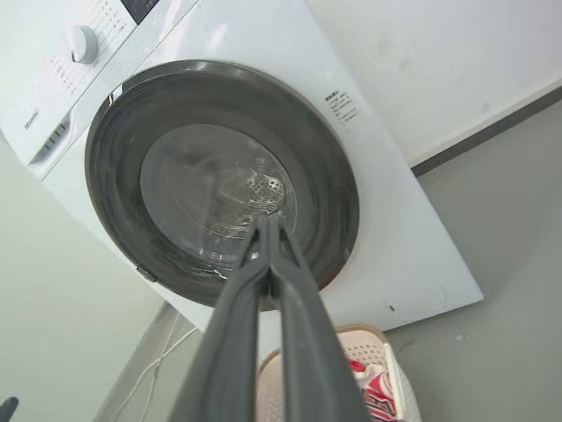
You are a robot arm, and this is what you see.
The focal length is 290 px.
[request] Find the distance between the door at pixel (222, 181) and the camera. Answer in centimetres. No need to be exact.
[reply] 56 centimetres
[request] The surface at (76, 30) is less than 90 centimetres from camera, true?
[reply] yes
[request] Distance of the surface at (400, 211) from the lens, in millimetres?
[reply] 489 millimetres
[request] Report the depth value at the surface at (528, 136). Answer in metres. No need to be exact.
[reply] 0.87 metres
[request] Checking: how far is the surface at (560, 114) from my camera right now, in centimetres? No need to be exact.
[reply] 86 centimetres
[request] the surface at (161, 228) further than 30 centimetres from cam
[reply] yes
